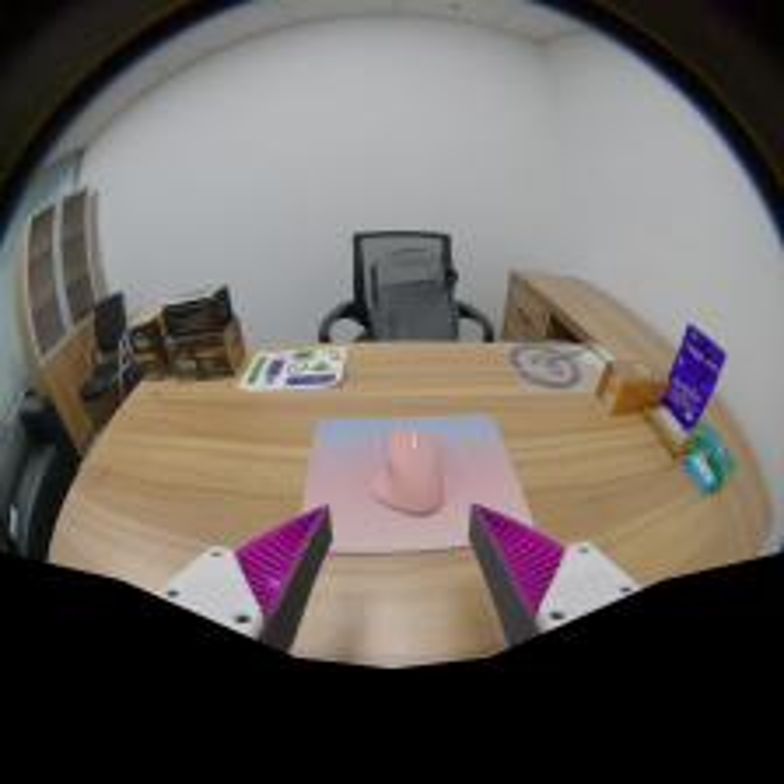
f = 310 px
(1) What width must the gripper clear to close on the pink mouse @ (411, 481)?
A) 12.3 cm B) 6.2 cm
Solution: B
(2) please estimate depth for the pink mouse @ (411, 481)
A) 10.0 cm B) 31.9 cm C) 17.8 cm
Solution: B
